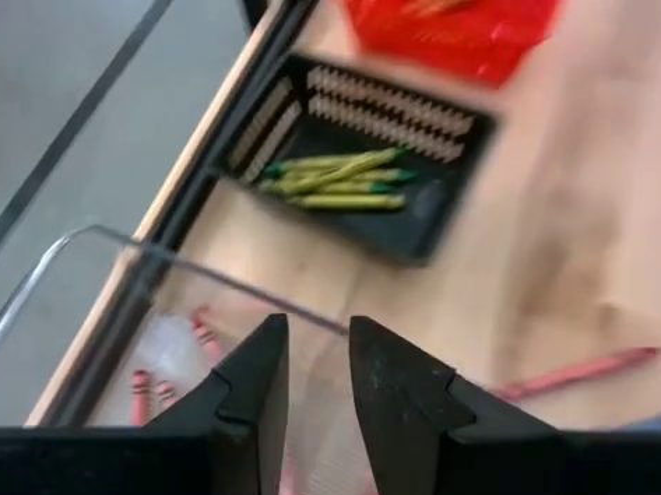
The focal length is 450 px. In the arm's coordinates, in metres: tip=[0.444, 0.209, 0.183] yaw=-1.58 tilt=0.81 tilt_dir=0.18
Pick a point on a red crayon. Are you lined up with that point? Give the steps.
Red crayon: at (630, 357)
Where the gripper would land if lowered straight down: (357, 417)
Gap right in the image: about 0.156 m
Gap up in the image: about 0.027 m
Image right, in the arm's axes = (cos(yaw), sin(yaw)) = (cos(-1.58), sin(-1.58)) = (-0.009, -1.000)
Image up, in the arm's axes = (-sin(yaw), cos(yaw)) = (1.000, -0.009)
Move = gap right * image right + gap up * image up = 0.156 * (-0.009, -1.000) + 0.027 * (1.000, -0.009) = (0.026, -0.156) m
New position = tip + move = (0.444, 0.209) + (0.026, -0.156) = (0.470, 0.053) m
Length of the move = sqrt(0.026^2 + (-0.156)^2) = 0.158 m
Lined up (within 0.02 m)? 0.158 >= 0.02, so no
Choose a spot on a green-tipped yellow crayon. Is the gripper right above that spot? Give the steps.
Green-tipped yellow crayon: at (348, 200)
Where the gripper would land if lowered straight down: (357, 417)
Gap right in the image: about 0.006 m
Gap up in the image: about 0.141 m
Image right, in the arm's axes = (cos(yaw), sin(yaw)) = (cos(-1.58), sin(-1.58)) = (-0.009, -1.000)
Image up, in the arm's axes = (-sin(yaw), cos(yaw)) = (1.000, -0.009)
Move = gap right * image right + gap up * image up = 0.006 * (-0.009, -1.000) + 0.141 * (1.000, -0.009) = (0.141, -0.007) m
New position = tip + move = (0.444, 0.209) + (0.141, -0.007) = (0.585, 0.202) m
Length of the move = sqrt(0.141^2 + (-0.007)^2) = 0.141 m
Lined up (within 0.02 m)? 0.141 >= 0.02, so no
